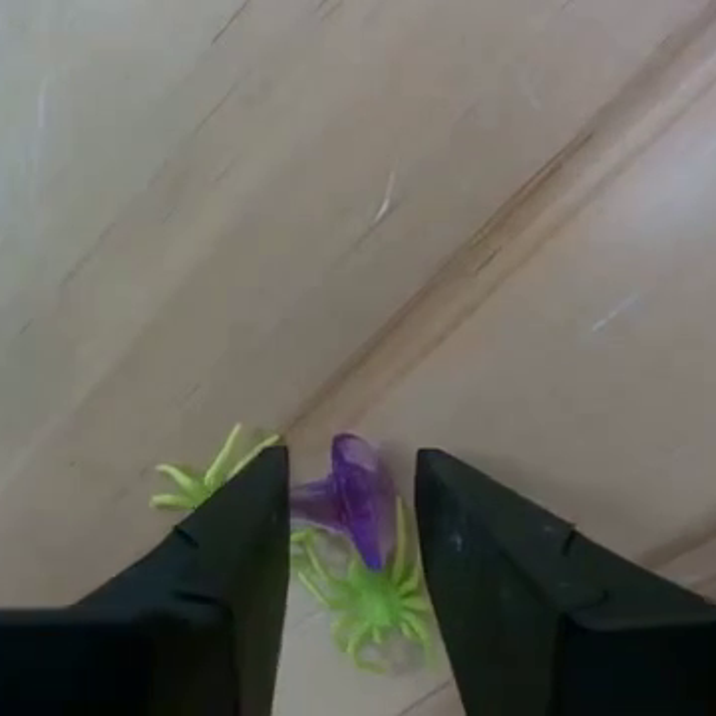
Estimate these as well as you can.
- So if I just push forward from here, do I pass within 0.6 in of the green spider at column 370, row 603? Yes or no?
- No
- how far r the fingers from the purple trinket at column 351, row 492
Use a full sentence.
- The purple trinket at column 351, row 492 sits 0.2 in from the gripper's fingertips.
